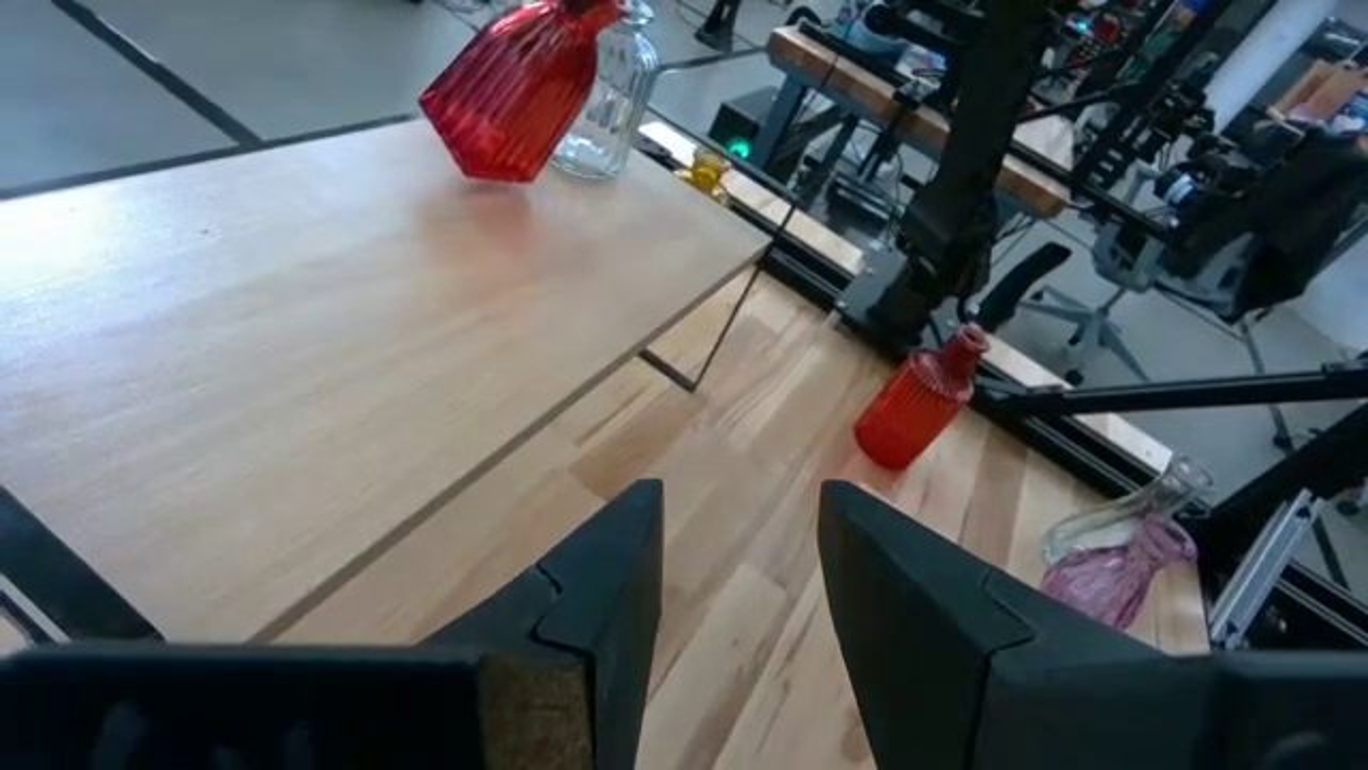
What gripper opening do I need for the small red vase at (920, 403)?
5.3 cm
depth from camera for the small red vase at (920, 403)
54.4 cm
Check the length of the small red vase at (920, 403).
13.4 cm
